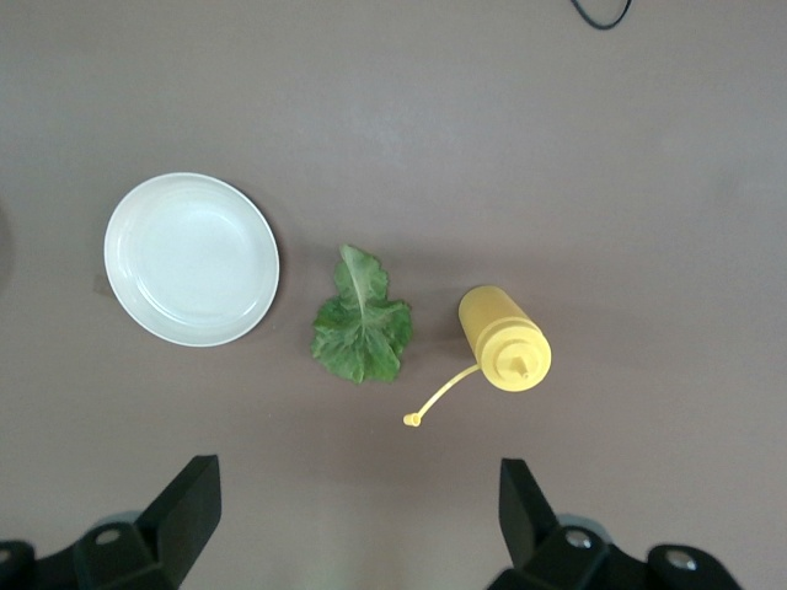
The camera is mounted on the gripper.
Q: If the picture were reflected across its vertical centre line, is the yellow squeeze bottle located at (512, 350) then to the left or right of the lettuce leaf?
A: left
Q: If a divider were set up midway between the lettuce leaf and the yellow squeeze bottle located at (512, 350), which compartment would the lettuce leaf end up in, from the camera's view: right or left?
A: left
